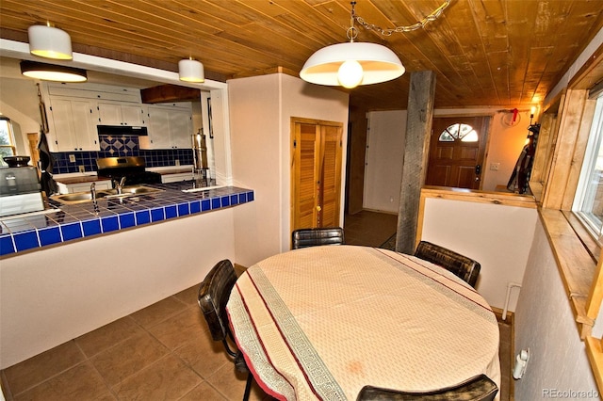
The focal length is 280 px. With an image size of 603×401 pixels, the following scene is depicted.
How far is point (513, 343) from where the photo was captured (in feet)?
6.74

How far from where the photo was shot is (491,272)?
8.26 ft

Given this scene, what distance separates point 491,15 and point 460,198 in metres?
1.51

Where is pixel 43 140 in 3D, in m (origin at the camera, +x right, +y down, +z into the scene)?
(-3.50, -0.81, 3.78)

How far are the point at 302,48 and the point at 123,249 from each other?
218cm

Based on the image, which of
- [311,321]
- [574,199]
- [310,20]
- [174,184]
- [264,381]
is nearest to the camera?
[264,381]

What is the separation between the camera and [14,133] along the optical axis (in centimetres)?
398

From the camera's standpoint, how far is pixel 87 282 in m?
2.18

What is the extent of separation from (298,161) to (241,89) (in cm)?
95

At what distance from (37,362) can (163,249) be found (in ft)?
3.61

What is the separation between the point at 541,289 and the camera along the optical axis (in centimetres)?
160

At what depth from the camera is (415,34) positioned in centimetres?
172

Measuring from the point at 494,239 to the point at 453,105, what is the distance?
11.2 ft

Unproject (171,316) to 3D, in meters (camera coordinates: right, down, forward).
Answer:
(-1.14, 1.03, 2.45)

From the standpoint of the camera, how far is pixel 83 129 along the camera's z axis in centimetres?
429

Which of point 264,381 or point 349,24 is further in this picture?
point 349,24

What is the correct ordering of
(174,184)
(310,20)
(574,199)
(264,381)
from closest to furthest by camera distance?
(264,381) < (310,20) < (574,199) < (174,184)

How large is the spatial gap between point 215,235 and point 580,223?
3001 millimetres

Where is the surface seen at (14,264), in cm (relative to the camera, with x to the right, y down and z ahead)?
(-189, 42, 184)

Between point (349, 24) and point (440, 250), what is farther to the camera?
point (440, 250)

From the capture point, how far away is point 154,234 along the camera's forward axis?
255 centimetres

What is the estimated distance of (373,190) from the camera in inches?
237

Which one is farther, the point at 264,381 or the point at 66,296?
the point at 66,296
